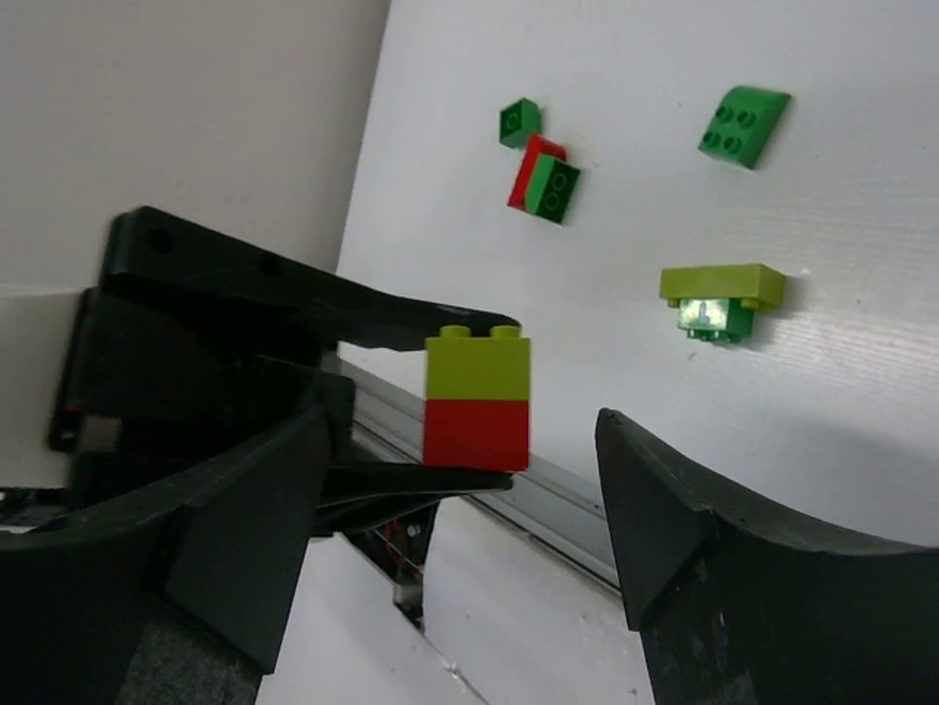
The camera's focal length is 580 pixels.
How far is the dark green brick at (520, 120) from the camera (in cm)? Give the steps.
Real span ≈ 4.0 cm
Edge pixels: (520, 100), (520, 147)
Span in the image = 147 - 100 = 47 px
Distance = focal length × real span / span in the image = 580 × 4.0 / 47 = 49.4 cm
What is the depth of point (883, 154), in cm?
30.3
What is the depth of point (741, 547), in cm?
6.7
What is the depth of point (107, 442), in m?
0.165
